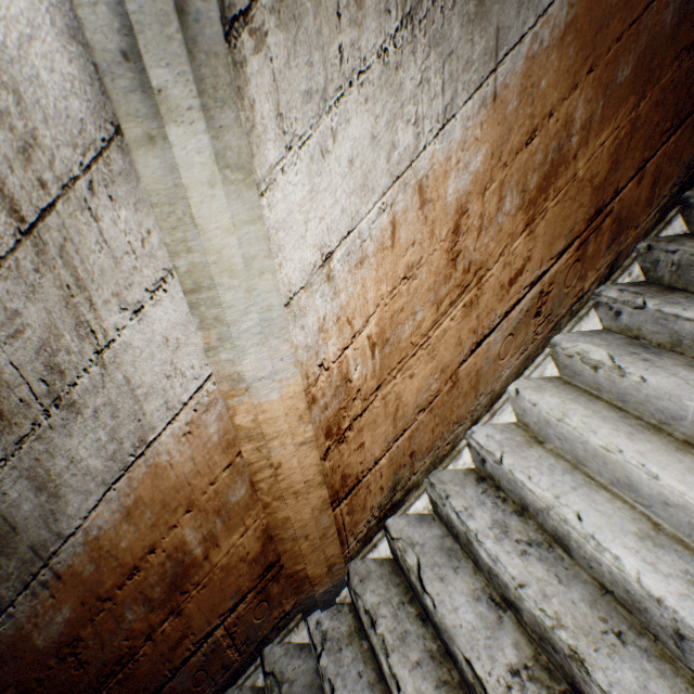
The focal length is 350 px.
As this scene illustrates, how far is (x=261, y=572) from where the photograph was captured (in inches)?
60.4

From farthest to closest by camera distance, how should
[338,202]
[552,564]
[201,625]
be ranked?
[201,625] → [552,564] → [338,202]

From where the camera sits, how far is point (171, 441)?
3.71 feet

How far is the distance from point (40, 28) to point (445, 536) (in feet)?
6.73

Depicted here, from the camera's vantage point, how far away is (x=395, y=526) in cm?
171

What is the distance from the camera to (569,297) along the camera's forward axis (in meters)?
1.65

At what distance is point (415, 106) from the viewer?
1029mm

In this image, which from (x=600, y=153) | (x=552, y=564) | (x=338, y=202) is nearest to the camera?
(x=338, y=202)

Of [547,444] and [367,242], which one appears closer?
[367,242]

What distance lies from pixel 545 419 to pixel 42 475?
1848 millimetres

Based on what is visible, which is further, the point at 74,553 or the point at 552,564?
the point at 552,564

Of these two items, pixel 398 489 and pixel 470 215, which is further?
pixel 398 489

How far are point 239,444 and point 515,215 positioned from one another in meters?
1.34

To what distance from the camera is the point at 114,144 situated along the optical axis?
31.0 inches

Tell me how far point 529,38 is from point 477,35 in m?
0.20

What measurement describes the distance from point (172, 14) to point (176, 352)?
2.54 feet

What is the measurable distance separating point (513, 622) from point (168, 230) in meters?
1.76

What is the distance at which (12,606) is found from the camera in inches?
44.6

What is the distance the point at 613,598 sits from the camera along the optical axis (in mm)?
1169

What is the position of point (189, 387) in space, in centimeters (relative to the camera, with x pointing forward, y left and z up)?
(108, 49, -13)

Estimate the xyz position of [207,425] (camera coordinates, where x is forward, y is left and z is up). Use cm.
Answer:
(116, 47, -26)

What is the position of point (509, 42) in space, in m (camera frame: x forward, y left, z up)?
(1.07, -0.50, 0.93)

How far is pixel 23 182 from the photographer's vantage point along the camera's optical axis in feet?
2.43
